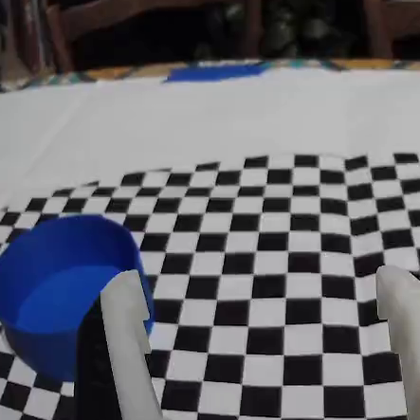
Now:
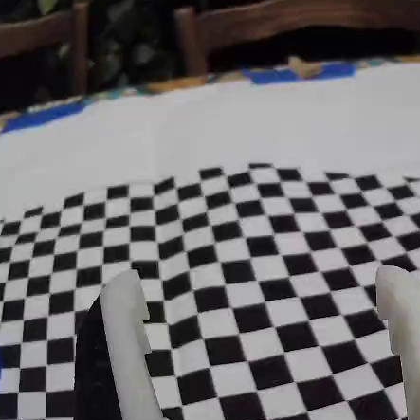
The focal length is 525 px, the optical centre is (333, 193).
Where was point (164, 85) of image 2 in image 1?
[349, 63]
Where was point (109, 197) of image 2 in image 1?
[296, 165]
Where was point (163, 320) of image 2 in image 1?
[353, 297]
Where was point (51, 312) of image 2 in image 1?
[224, 271]
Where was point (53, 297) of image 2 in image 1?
[228, 256]
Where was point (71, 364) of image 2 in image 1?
[243, 328]
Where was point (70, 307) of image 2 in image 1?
[248, 270]
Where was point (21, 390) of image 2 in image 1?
[176, 348]
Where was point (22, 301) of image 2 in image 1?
[189, 255]
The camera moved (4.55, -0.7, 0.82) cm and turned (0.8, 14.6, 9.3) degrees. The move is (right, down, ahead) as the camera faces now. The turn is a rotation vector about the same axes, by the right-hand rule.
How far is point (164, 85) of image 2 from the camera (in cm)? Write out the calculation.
In image 1: (349, 63)
Lens distortion: too large to triangulate
Depth by eye ~ 58.1 cm
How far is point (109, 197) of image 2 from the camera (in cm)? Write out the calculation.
In image 1: (296, 165)
Lens distortion: too large to triangulate
Depth by eye ~ 38.4 cm
